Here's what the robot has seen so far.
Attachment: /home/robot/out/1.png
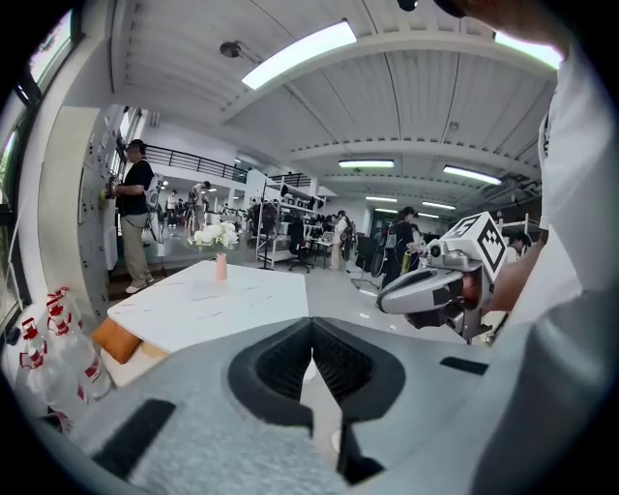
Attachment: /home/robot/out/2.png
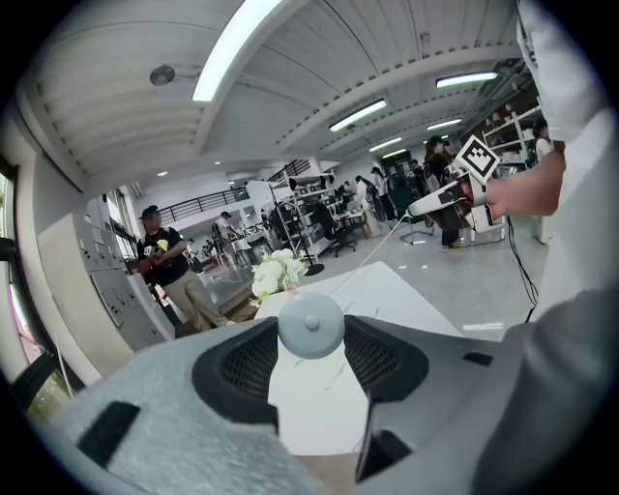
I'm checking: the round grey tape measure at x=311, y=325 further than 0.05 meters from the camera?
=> Yep
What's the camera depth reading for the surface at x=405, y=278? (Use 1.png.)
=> Around 0.19 meters
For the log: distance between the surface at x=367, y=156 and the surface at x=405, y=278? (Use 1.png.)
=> Around 3.83 meters
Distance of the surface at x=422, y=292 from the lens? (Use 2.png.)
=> Around 1.34 meters
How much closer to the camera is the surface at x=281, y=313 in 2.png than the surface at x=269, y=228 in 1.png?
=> 3.18 meters
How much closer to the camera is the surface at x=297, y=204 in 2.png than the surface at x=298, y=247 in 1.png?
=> 0.47 meters
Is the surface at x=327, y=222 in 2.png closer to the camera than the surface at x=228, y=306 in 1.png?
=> Nope
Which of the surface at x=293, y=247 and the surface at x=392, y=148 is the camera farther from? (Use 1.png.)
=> The surface at x=293, y=247
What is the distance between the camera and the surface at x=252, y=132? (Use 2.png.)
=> Around 2.32 meters
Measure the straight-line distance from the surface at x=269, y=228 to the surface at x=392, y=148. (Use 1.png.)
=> Around 3.07 meters
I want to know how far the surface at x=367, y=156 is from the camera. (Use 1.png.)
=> Around 3.05 meters
